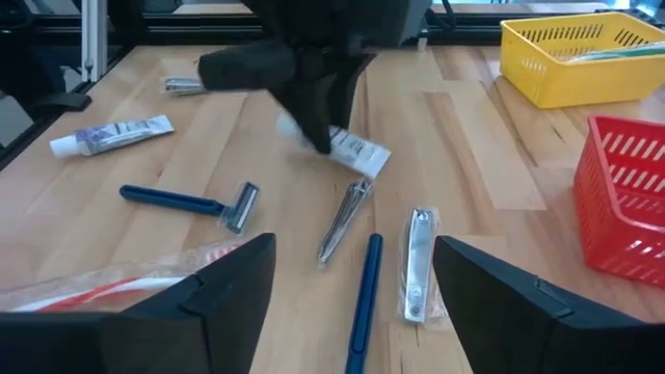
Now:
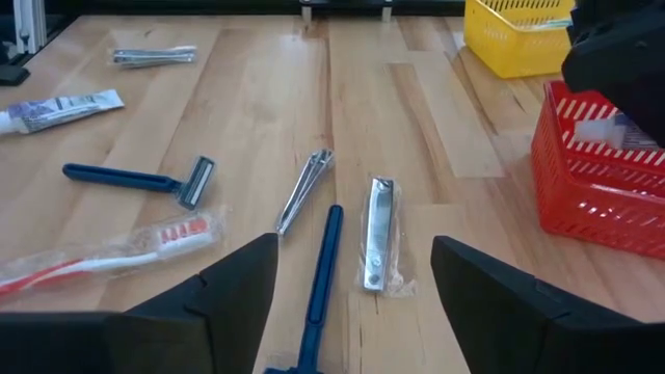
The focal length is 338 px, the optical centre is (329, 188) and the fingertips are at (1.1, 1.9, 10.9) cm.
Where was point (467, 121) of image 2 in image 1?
[505, 151]
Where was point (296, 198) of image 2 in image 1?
[338, 226]
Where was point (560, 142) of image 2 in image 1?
[607, 176]
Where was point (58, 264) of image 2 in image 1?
[117, 281]
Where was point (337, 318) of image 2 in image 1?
[379, 350]
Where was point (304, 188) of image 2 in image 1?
[345, 216]
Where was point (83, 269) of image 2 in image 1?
[138, 287]
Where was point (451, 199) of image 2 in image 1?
[491, 231]
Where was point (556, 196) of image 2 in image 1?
[603, 232]
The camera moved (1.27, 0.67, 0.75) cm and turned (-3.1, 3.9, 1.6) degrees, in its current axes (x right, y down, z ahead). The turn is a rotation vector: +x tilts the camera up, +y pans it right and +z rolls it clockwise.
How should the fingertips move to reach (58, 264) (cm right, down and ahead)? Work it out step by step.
Match in image 1: (117, 281)
Lens distortion: small
Corrected for the turn = (117, 281) rotated by (3.1, -3.9, -1.6) degrees = (89, 272)
Disparity in x = 89 − 58 = 31 px
Pixels from centre = 89 − 329 = -240 px
Depth = (focal length × move right − pixels from centre × move ahead) / disparity = (338 × 1.27 − (-240) × 0.75) / 31 = (429.26 − (-180)) / 31 = 609.26 / 31 = 19.7 cm
Right of the camera ≈ -16.0 cm
Down from the camera ≈ 4.5 cm
From the fingertips = (right, down, depth) − fingertips = (-16.0, 4.5, 19.7) − (1.1, 1.9, 10.9) = (-17.1, 2.6, 8.8) cm
Between the fingers? no
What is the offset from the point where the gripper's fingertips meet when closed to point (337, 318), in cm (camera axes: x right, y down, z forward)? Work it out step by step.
Match in image 1: (379, 350)
Lens distortion: small
Corrected for the turn = (379, 350) rotated by (3.1, -3.9, -1.6) degrees = (359, 326)
Disparity in x = 359 − 337 = 22 px
Pixels from centre = 359 − 329 = 30 px
Depth = (focal length × move right − pixels from centre × move ahead) / disparity = (338 × 1.27 − 30 × 0.75) / 22 = (429.26 − 22.5) / 22 = 406.76 / 22 = 18.5 cm
Right of the camera = (x − centre x) × depth / focal length = (337 − 329) × 18.5 / 338 = 0.4 cm
Down from the camera = (y − centre y) × depth / focal length = (318 − 188) × 18.5 / 338 = 7.1 cm
From the fingertips = (right, down, depth) − fingertips = (0.4, 7.1, 18.5) − (1.1, 1.9, 10.9) = (-0.7, 5.2, 7.6) cm
Between the fingers? no
